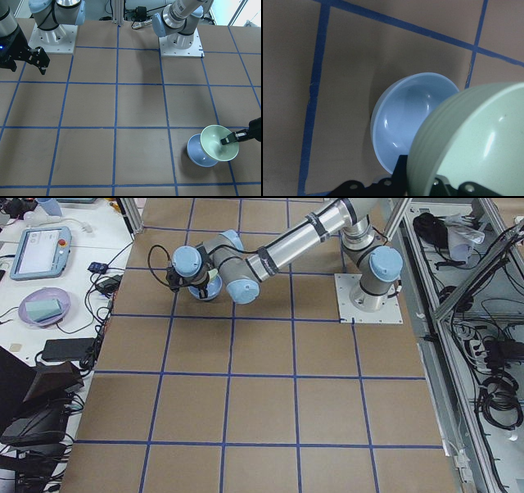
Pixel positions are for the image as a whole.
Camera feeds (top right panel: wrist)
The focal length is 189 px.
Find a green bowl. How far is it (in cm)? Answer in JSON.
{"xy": [479, 143], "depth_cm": 15.9}
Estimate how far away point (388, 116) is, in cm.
26.2
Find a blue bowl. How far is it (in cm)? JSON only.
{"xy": [405, 122], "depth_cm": 27.8}
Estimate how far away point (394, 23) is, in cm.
25.0
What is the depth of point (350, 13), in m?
0.224
